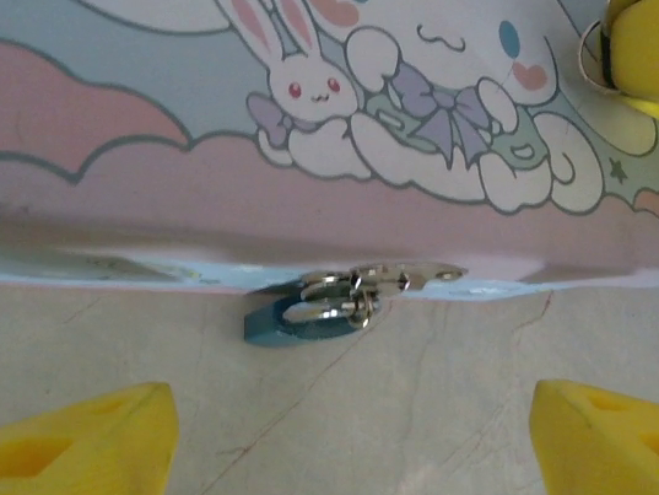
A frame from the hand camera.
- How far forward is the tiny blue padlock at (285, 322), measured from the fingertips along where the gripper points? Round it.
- roughly 2 centimeters
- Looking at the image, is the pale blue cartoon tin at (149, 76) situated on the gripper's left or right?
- left
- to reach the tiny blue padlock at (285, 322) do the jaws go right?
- no
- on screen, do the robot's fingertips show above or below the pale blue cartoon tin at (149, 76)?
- below
